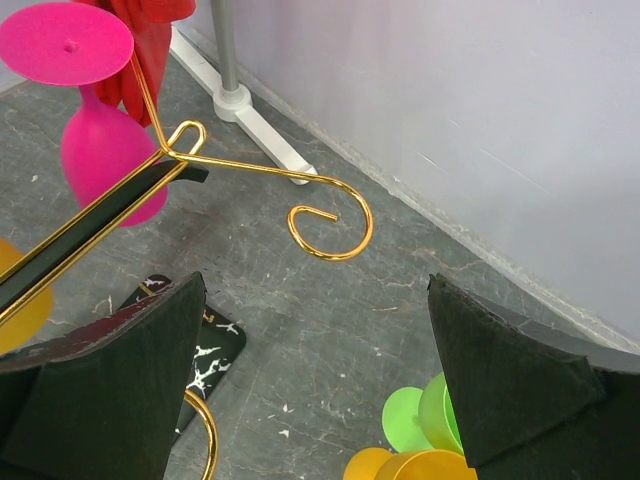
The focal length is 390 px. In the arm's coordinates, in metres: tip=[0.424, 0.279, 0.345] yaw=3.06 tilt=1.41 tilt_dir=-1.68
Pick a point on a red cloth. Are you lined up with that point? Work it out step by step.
Red cloth: pixel (147, 19)
Spot straight below the gripper: (263, 402)
Gap right in the picture ≈ -0.122 m
Gap up in the picture ≈ 0.235 m
Picture right, in the arm's axes = (cos(yaw), sin(yaw)) = (cos(3.06), sin(3.06)) = (-0.997, 0.082)
Picture up, in the arm's axes = (-sin(yaw), cos(yaw)) = (-0.082, -0.997)
Move = gap right × picture right + gap up × picture up = -0.122 × (-0.997, 0.082) + 0.235 × (-0.082, -0.997) = (0.102, -0.244) m
New position = tip + move = (0.424, 0.279) + (0.102, -0.244) = (0.526, 0.035) m
Distance to move = √(0.102² + (-0.244)²) = 0.264 m
Lined up (within 0.02 m)? 0.264 ≥ 0.02, so no
